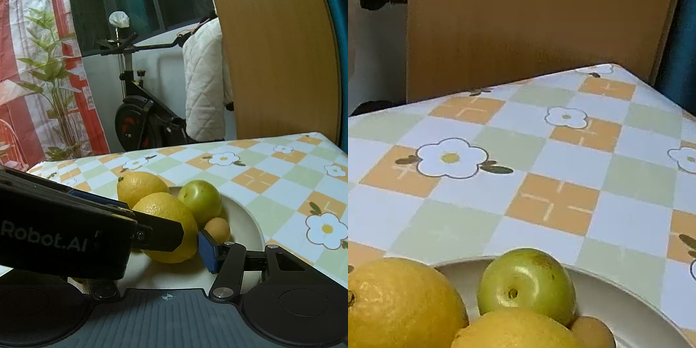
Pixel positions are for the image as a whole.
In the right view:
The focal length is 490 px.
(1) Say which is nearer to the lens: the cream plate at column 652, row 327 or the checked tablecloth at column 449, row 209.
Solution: cream plate
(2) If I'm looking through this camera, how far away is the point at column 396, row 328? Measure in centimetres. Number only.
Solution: 17.6
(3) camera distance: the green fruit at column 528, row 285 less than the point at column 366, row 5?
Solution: Yes
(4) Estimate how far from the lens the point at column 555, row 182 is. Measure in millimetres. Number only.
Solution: 362
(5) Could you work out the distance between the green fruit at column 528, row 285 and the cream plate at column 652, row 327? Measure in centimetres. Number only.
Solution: 7.0
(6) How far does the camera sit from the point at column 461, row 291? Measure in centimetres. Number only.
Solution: 24.3
